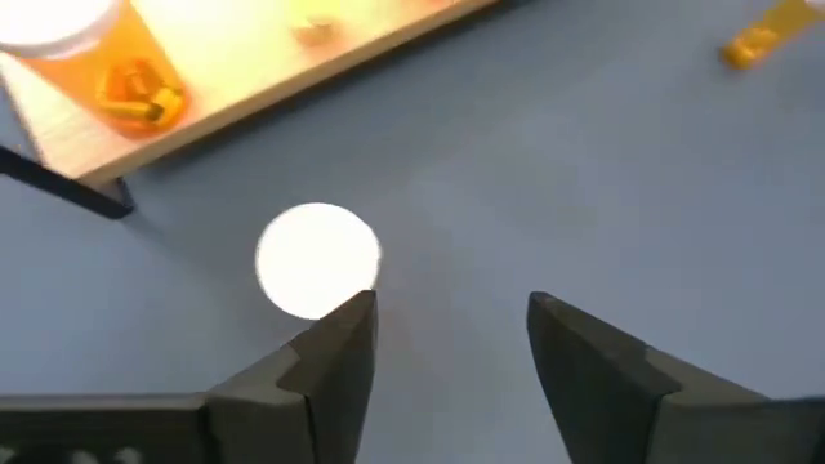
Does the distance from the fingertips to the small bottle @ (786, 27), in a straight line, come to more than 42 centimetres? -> no
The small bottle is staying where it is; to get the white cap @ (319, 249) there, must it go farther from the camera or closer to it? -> farther
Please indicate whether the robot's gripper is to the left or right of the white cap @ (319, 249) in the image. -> right
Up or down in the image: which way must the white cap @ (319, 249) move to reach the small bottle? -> up
